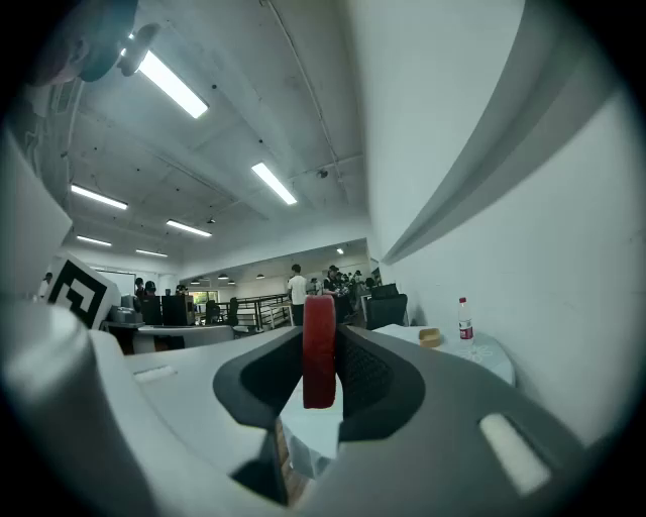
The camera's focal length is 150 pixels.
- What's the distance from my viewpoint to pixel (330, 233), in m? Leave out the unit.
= 4.0
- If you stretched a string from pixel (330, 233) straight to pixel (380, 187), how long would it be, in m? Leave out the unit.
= 2.3
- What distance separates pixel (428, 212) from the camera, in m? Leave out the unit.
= 0.9
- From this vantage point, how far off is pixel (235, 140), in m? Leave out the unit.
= 1.9
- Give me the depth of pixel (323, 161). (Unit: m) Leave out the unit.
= 2.4
